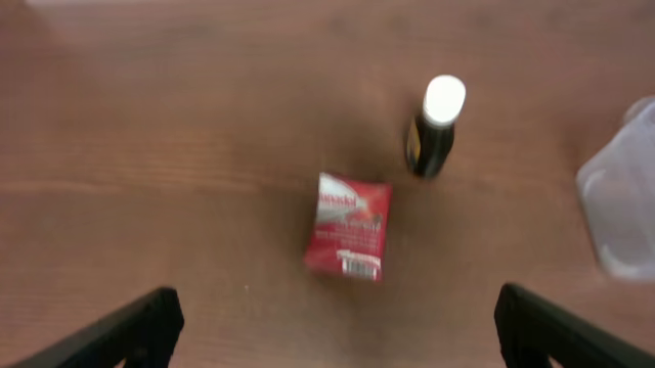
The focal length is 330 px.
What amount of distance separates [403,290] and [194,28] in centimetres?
44.5

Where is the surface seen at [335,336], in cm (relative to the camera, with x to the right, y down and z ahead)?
(0.4, 13.4, 29.1)

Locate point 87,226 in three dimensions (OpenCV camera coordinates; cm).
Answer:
(-26.2, 4.5, 35.4)

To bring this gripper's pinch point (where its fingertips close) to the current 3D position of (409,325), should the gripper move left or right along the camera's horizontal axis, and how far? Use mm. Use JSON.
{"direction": "right", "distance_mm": 70}

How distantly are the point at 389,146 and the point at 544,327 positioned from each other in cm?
30.2

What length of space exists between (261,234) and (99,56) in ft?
1.201

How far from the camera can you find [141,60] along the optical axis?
17.82 inches

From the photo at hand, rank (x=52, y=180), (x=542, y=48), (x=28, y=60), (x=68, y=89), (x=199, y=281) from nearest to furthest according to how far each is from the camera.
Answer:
1. (x=199, y=281)
2. (x=52, y=180)
3. (x=542, y=48)
4. (x=68, y=89)
5. (x=28, y=60)

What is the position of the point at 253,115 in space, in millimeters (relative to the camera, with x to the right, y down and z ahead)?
(-92, -83, 398)

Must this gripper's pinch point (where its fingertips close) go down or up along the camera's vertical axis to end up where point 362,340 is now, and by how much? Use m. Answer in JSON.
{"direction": "down", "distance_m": 0.103}

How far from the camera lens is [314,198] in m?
0.347

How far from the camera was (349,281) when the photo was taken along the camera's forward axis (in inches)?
12.18

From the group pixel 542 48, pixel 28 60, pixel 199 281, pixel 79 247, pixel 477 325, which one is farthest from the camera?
pixel 28 60

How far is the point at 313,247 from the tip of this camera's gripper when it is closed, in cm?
19.4

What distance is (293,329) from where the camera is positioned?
296 mm

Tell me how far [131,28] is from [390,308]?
519mm

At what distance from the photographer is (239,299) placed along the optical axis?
310 millimetres

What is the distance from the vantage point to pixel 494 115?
1.221 ft

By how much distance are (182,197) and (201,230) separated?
46mm

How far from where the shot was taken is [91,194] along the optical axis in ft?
1.214

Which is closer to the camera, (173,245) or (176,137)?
(173,245)

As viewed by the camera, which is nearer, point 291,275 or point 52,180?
point 291,275

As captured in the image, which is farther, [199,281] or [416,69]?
[416,69]

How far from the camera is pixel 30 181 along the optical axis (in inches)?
15.12

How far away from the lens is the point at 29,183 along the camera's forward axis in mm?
383

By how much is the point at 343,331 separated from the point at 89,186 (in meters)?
0.324

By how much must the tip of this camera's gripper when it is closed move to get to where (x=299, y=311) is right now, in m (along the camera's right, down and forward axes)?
(-0.027, 0.082, 0.207)
